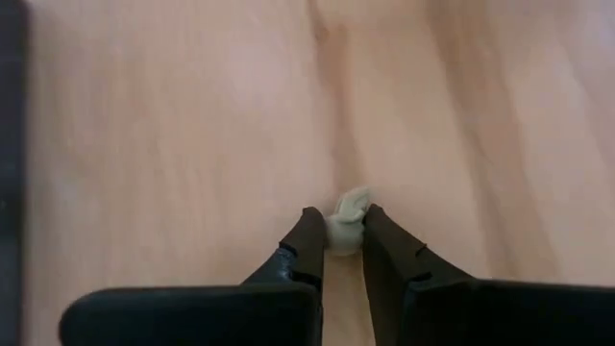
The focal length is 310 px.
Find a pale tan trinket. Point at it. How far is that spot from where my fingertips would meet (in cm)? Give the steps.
Where the fingertips would meet: pixel (338, 231), depth: about 11.0 cm
Pale tan trinket: pixel (345, 226), depth: about 9.8 cm
Ahead = object depth - fingertip depth = 9.8 - 11.0 = -1.2 cm
Right of the fingertips: about 0.1 cm
Down from the fingertips: about -0.3 cm
Distance = sqrt(ahead^2 + right^2 + down^2) = sqrt((-1.2)^2 + 0.1^2 + (-0.3)^2) = 1.2 cm
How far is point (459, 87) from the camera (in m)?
0.11
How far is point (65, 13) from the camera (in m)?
0.14
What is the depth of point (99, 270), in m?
0.11
